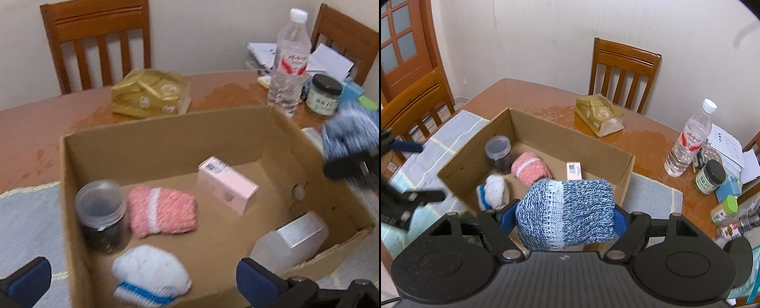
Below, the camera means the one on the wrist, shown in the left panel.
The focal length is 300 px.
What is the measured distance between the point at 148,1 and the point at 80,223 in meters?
0.914

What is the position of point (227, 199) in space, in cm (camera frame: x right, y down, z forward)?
(4.9, 5.7, 37.6)

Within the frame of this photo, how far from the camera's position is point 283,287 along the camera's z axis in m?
0.099

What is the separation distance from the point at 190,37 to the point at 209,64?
16.3 cm

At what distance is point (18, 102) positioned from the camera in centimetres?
98.6

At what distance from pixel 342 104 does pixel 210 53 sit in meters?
0.742

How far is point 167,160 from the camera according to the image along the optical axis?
0.384 m

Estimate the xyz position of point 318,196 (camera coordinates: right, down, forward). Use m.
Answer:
(0.157, 0.046, 0.332)

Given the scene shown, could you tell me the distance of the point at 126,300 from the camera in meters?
0.250

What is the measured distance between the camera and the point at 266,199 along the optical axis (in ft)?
1.300

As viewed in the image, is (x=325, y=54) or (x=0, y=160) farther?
(x=325, y=54)

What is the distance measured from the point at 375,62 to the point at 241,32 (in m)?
0.602

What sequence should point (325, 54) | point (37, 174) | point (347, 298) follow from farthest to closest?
1. point (325, 54)
2. point (37, 174)
3. point (347, 298)

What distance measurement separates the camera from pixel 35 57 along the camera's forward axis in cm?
91.8

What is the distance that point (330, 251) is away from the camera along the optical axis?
0.730ft

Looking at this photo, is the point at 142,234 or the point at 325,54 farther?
the point at 325,54

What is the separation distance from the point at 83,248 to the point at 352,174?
0.797 ft

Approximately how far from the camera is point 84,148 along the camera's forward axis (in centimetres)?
32.5

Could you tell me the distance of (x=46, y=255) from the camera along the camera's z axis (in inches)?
11.65

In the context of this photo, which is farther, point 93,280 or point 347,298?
point 93,280

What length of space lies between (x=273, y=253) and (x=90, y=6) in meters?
0.928

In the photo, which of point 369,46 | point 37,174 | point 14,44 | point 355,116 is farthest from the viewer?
point 369,46

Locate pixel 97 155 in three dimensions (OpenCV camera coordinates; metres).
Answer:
(-0.109, 0.000, 0.338)
